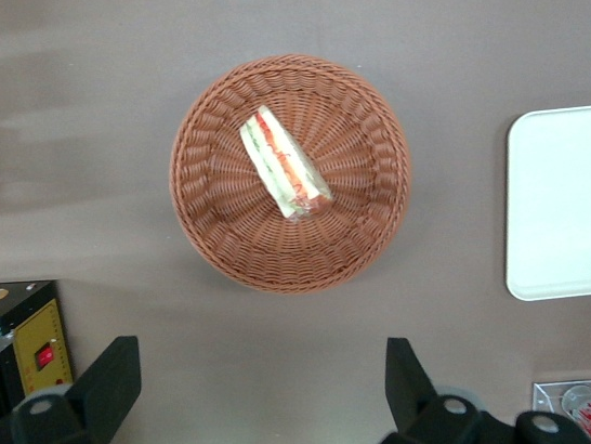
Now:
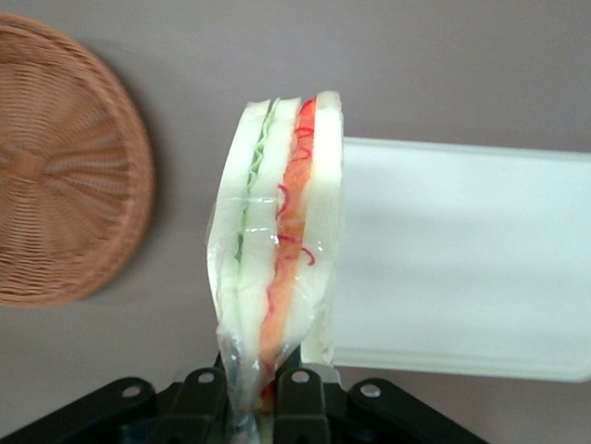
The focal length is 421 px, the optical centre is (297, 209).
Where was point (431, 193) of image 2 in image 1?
out of view
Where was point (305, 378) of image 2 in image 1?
on the gripper
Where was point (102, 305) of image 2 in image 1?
[348, 283]
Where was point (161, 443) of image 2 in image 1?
on the gripper
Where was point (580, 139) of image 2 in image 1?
out of view
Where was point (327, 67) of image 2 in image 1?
[524, 54]
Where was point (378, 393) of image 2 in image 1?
on the gripper
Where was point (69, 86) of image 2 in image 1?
[319, 104]
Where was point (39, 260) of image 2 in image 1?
[300, 253]
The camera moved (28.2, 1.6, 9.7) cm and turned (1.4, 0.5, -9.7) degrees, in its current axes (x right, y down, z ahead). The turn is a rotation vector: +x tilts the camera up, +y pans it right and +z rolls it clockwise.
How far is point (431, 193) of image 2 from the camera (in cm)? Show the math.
In image 1: out of view, so can't triangulate
Depth ≈ 46.2 cm
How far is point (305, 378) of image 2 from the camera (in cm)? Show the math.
In image 1: it moves with the camera, so can't triangulate
Depth ≈ 11.5 cm
